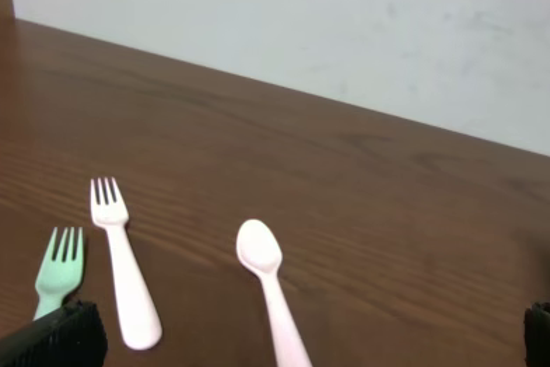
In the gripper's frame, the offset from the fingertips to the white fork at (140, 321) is 4.0 inches left, 5.2 inches down and 5.3 inches forward.
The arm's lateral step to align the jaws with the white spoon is 1.5 inches left.
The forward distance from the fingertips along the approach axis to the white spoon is 8.2 inches.
